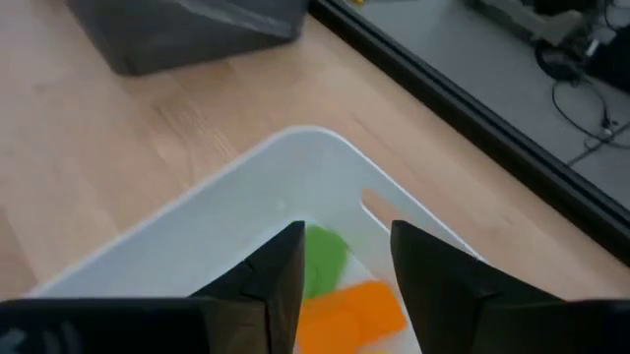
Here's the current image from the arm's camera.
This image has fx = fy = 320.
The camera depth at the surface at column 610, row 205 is 0.23 m.
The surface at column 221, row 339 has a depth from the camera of 0.04 m.
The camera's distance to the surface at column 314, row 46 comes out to 0.31 m.
